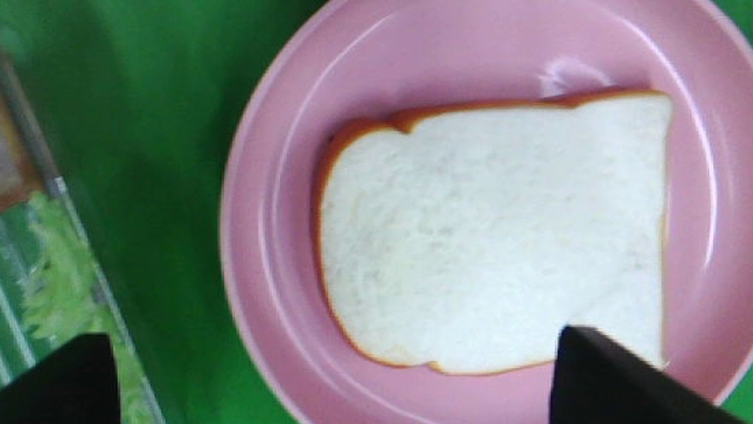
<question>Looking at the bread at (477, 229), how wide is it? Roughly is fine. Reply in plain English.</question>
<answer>The bread at (477, 229) measures 13 centimeters across.</answer>
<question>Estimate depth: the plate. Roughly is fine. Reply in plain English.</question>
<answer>The distance between the lens and the plate is 25 centimeters.</answer>
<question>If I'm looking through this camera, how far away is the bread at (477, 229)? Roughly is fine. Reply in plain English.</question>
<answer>Seen from the camera, the bread at (477, 229) lies at a depth of 24 centimeters.</answer>
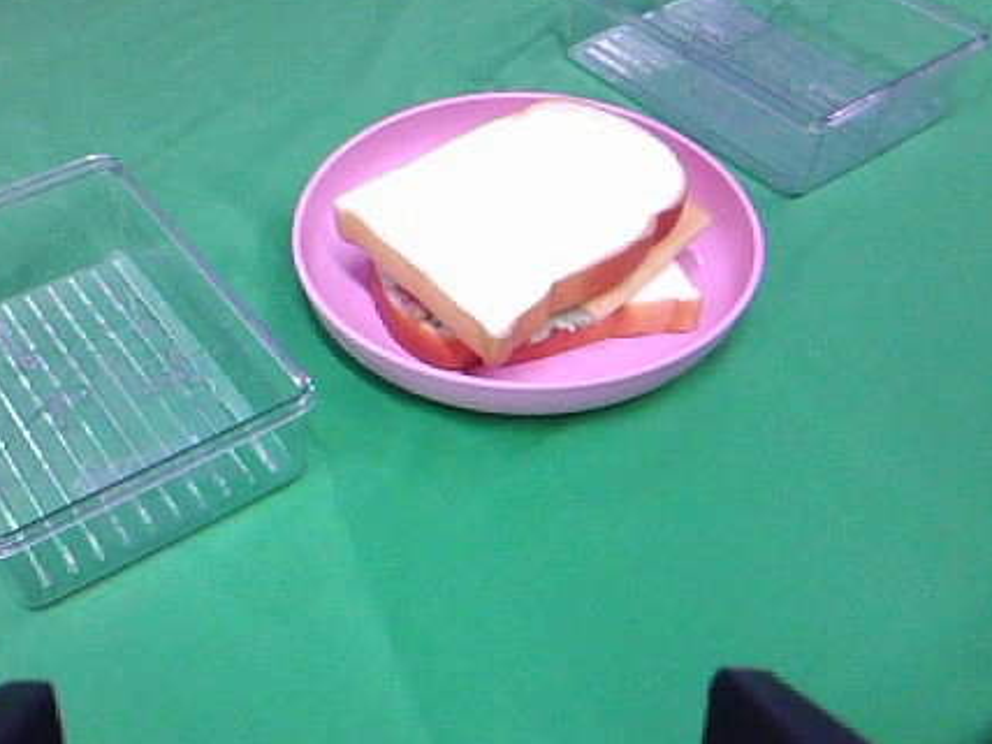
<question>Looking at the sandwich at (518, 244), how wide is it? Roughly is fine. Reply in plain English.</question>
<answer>The sandwich at (518, 244) measures 14 centimeters across.</answer>
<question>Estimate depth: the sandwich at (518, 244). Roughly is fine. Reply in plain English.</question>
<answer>The distance between the lens and the sandwich at (518, 244) is 48 centimeters.</answer>
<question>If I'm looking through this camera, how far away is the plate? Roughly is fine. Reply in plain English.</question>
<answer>Seen from the camera, the plate lies at a depth of 49 centimeters.</answer>
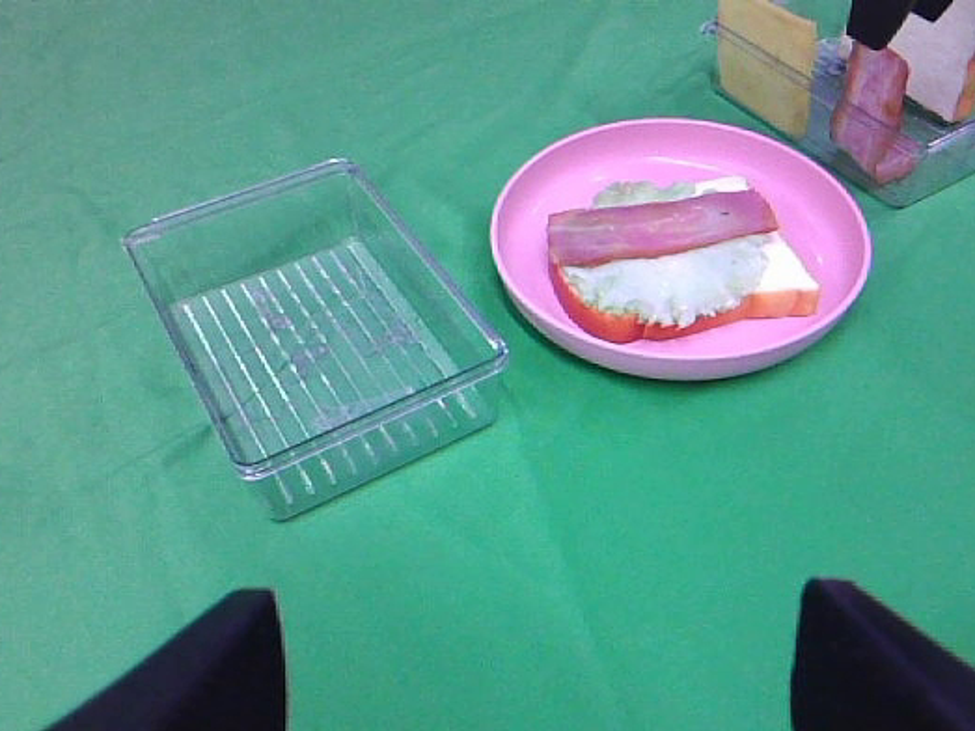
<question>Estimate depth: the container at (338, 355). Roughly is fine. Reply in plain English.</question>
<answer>The distance between the lens and the container at (338, 355) is 50 centimeters.</answer>
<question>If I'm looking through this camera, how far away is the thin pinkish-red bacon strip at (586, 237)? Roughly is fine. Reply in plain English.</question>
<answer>Seen from the camera, the thin pinkish-red bacon strip at (586, 237) lies at a depth of 52 centimeters.</answer>
